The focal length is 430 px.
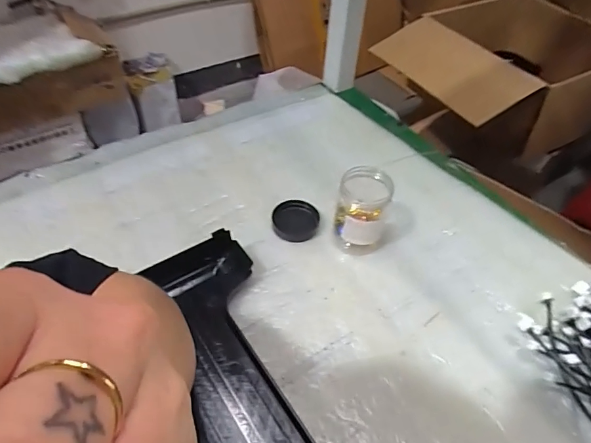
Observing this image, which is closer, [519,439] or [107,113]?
[519,439]

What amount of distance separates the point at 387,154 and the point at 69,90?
49.22 inches

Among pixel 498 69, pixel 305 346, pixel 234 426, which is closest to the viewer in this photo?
pixel 234 426

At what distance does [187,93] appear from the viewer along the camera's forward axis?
2.25 metres

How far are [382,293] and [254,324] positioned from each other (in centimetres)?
14.5

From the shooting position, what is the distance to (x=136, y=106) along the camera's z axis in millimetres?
1752

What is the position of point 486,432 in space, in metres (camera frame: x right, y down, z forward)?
(0.169, 0.188, 0.385)

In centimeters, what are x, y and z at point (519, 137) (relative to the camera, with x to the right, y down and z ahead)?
(74.4, -28.0, 144.5)

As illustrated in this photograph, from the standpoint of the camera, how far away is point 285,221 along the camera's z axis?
0.53 metres

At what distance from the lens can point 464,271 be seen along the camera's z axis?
50.1 cm

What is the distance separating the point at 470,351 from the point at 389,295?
3.82 inches

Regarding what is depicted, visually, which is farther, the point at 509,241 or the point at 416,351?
the point at 509,241

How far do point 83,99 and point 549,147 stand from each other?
1602 mm

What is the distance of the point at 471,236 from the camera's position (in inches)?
20.99

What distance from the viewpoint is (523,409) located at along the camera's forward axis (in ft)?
1.31

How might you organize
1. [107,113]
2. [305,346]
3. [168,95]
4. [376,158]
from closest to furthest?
[305,346], [376,158], [107,113], [168,95]

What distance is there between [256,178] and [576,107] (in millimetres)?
1289

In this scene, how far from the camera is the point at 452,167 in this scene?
25.02 inches

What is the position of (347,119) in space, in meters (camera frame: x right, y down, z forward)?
(0.083, -0.162, 0.689)

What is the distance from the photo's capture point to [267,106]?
708 mm

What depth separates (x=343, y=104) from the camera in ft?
2.40

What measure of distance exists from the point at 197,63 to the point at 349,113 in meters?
1.46

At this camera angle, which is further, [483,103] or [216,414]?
[483,103]
